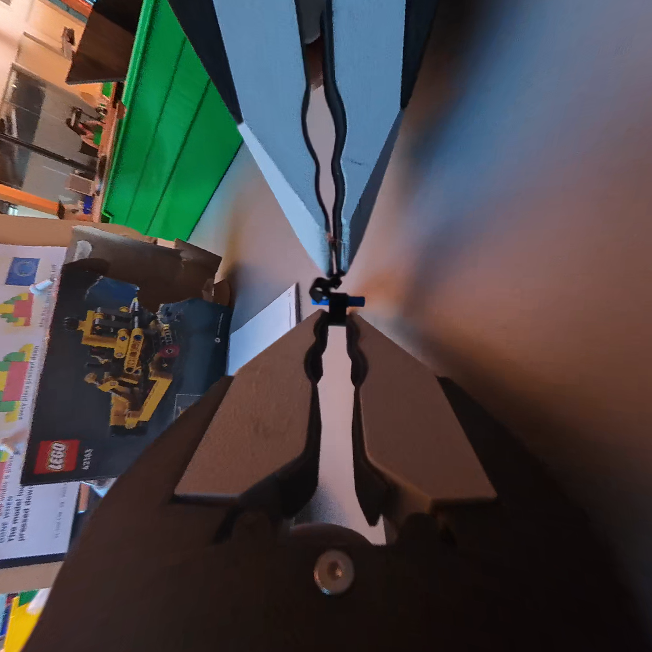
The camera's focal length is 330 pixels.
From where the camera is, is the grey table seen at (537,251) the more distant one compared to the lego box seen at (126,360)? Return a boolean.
False
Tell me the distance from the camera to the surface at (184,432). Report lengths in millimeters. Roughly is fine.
77 millimetres
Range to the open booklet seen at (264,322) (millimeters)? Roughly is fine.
247 millimetres
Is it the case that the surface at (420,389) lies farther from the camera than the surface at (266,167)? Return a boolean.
False
